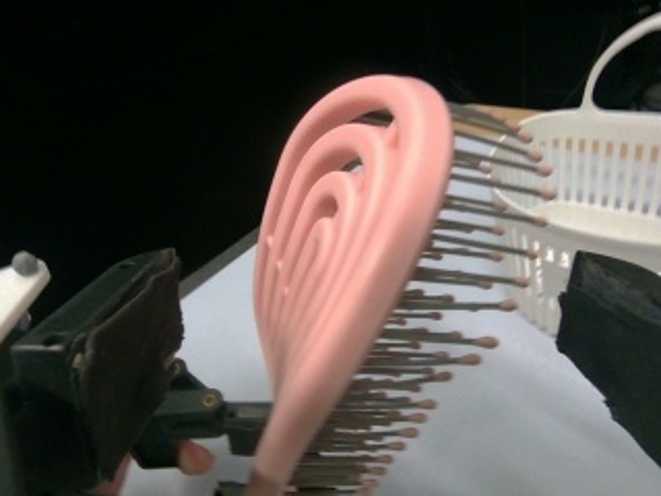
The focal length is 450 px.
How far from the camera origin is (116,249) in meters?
1.155

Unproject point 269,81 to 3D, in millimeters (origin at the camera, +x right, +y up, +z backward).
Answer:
(-173, 471, -1267)

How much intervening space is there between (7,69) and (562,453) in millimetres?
1057

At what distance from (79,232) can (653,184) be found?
3.694 ft

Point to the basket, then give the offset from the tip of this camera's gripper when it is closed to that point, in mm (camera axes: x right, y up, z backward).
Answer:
(653,197), offset (199, 39, -175)

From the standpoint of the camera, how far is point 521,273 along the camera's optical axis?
0.271 meters

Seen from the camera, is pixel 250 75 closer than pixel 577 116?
No

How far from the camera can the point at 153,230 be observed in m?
1.204

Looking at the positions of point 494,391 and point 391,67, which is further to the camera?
point 391,67

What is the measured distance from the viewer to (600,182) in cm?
30.5

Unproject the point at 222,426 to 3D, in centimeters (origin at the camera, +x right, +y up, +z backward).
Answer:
(-4.0, -6.7, -16.6)

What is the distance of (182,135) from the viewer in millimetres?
1153

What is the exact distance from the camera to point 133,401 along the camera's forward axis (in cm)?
7.3

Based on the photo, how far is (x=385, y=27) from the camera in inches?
56.72

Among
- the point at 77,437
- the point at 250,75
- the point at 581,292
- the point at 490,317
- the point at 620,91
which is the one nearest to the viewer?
the point at 77,437

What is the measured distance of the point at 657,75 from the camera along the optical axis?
1643 millimetres

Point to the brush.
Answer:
[352,280]

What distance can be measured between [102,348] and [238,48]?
1246 mm

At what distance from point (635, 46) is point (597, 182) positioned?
148.0 cm
